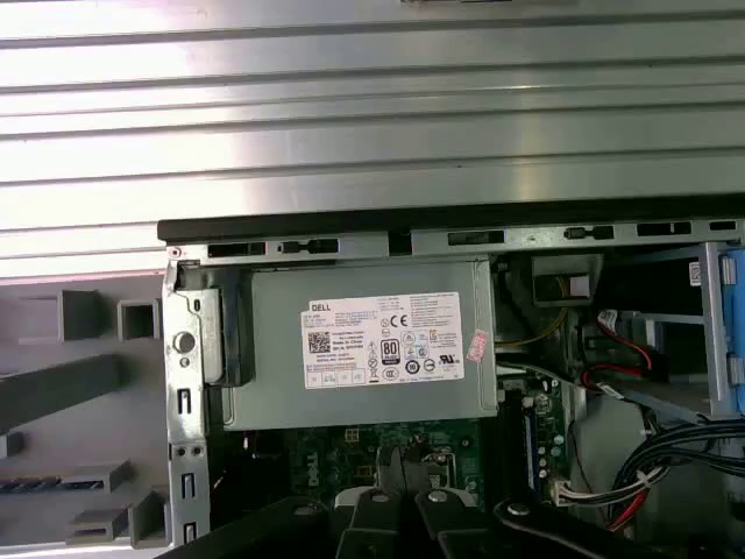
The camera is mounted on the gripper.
If your eyes travel down the frame, which of the power supply or the thin blue strip is the final one they meet? Return JSON.
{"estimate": "the thin blue strip"}
Which half of the photo, left or right, would you crop off to get rid of the thin blue strip? Return JSON.
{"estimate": "left"}
A person stands across from the camera looking straight at it. To that person, is the power supply on the left or right side of the thin blue strip? Return JSON.
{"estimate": "left"}
Suppose a depth sensor's output is colored so far things are bright and near things are dark. Which of the power supply or the thin blue strip shows up brighter? Return JSON.
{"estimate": "the thin blue strip"}
Would the power supply need a longer hook than the thin blue strip to pull it in to the camera? Return JSON.
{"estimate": "no"}
To crop the power supply out of the photo while keeping the thin blue strip, which edge should you trim from: top or bottom? Return JSON.
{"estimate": "top"}
